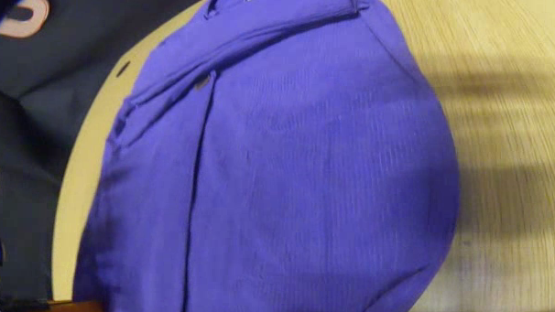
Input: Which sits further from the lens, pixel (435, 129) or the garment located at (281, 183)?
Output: garment located at (281, 183)
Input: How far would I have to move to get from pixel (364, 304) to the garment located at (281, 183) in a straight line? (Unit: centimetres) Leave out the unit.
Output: 9.0
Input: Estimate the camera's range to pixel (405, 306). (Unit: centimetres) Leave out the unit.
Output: 10.6
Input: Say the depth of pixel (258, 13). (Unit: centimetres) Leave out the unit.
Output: 29.6
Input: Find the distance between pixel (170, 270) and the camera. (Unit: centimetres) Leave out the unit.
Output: 19.0
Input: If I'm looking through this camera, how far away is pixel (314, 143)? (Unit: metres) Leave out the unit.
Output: 0.175
